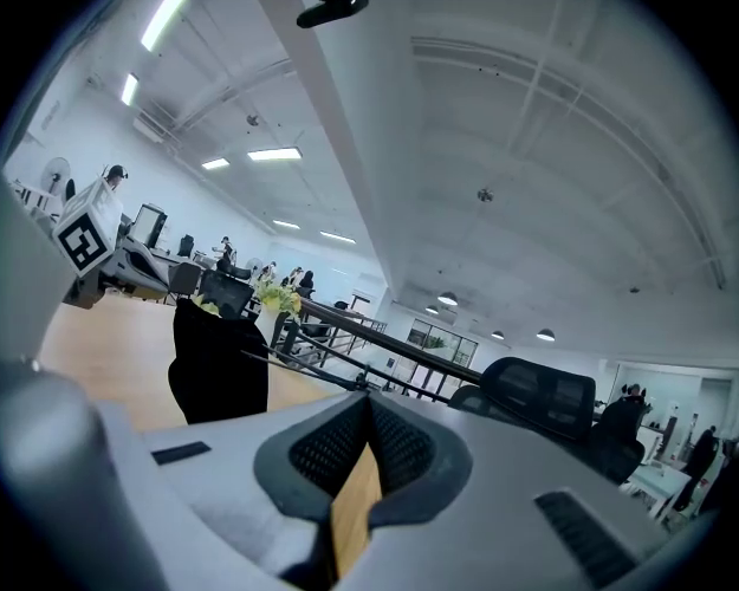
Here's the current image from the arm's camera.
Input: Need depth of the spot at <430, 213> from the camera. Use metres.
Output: About 3.122 m
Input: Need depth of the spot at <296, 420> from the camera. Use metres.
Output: About 0.066 m
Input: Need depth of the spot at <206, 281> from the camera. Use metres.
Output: About 1.288 m
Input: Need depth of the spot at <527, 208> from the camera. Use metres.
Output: About 2.011 m
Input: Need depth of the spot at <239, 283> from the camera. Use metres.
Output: About 1.496 m
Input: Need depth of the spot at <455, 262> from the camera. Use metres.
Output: About 4.081 m
